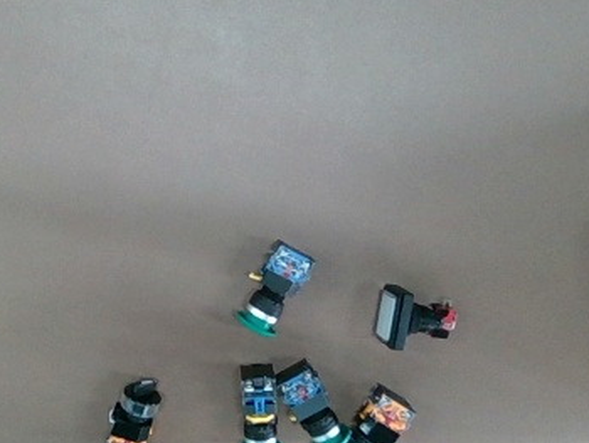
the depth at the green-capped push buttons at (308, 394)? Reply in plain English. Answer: The depth is 56.8 centimeters.
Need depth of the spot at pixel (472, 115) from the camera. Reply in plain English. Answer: It's about 57.3 centimeters away.
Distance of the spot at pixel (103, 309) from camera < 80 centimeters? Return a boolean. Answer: true
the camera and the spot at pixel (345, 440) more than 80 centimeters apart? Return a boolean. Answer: false
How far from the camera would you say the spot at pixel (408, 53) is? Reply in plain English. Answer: 55.9 centimeters, roughly.
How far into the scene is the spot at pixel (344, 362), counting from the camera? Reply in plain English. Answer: Its depth is about 59.4 centimeters.
